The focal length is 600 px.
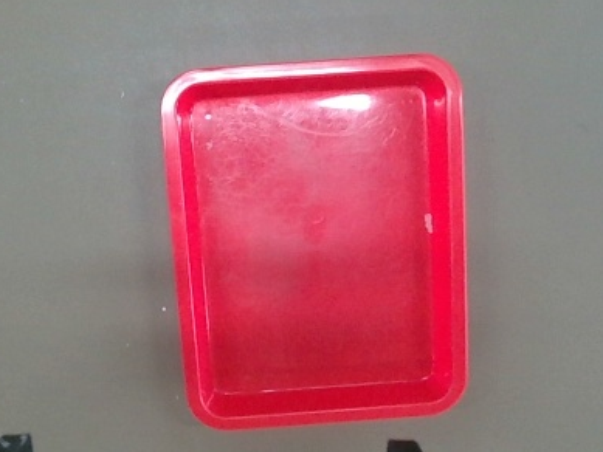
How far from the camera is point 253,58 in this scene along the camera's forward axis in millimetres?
545

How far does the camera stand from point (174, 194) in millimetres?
524

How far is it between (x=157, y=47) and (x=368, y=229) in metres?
0.257

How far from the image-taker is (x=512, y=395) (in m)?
0.609

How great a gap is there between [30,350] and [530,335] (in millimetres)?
489

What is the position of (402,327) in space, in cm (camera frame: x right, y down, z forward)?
(9.7, 9.9, 59.0)

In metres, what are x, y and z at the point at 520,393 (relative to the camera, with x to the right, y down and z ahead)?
(0.217, 0.168, 0.610)

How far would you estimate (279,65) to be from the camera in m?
0.524

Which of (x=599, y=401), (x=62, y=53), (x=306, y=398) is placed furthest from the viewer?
(x=599, y=401)

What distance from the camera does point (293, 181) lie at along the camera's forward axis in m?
0.561

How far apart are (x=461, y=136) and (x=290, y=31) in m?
0.180

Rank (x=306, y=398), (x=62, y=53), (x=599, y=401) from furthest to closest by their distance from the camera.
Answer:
(x=599, y=401), (x=306, y=398), (x=62, y=53)

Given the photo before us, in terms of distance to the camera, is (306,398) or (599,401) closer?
(306,398)

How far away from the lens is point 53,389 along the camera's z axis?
568 mm

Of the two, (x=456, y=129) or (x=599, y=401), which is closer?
(x=456, y=129)

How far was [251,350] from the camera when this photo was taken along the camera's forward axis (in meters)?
0.580

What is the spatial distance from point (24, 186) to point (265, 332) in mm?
266

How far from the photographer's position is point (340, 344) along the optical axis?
23.11 inches

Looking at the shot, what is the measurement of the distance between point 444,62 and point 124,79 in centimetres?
28.4

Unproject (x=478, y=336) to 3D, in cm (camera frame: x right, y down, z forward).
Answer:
(17.2, 10.8, 59.8)

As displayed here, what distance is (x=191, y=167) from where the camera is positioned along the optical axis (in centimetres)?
54.4

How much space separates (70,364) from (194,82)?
295 millimetres

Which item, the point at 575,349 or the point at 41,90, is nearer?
the point at 41,90
